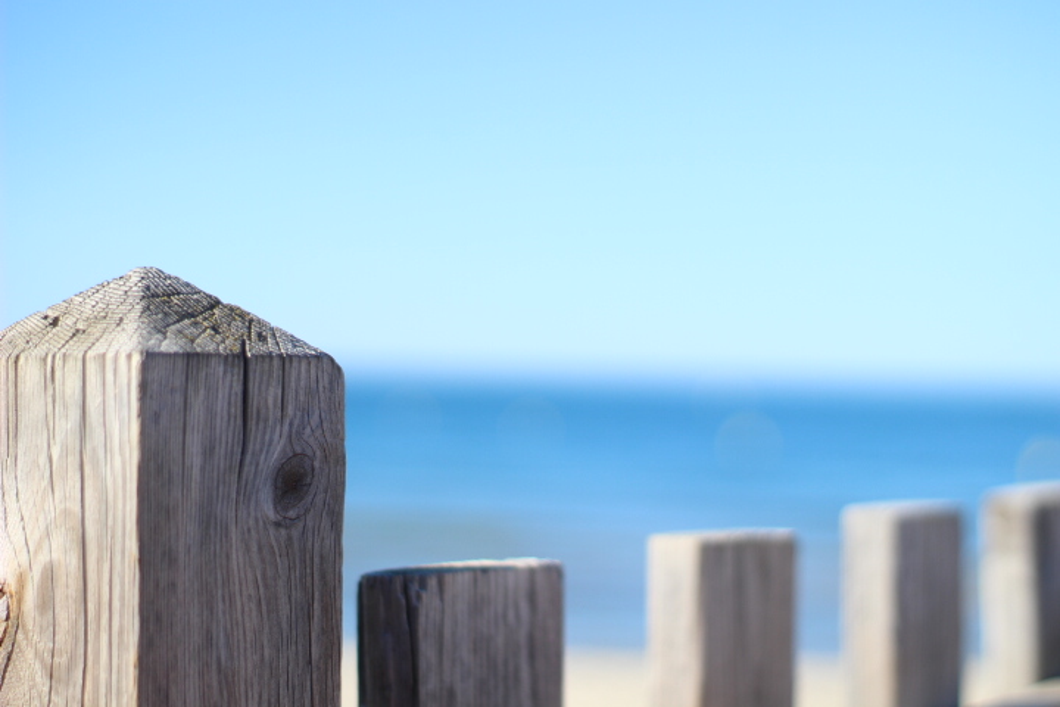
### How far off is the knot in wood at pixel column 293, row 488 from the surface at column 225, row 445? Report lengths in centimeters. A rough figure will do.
approximately 4 cm

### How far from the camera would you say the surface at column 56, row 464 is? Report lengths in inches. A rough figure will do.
approximately 28 in

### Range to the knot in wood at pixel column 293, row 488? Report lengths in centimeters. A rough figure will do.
approximately 73 cm

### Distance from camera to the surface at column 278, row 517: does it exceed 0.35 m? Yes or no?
yes

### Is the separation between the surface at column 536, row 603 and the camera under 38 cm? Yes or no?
no

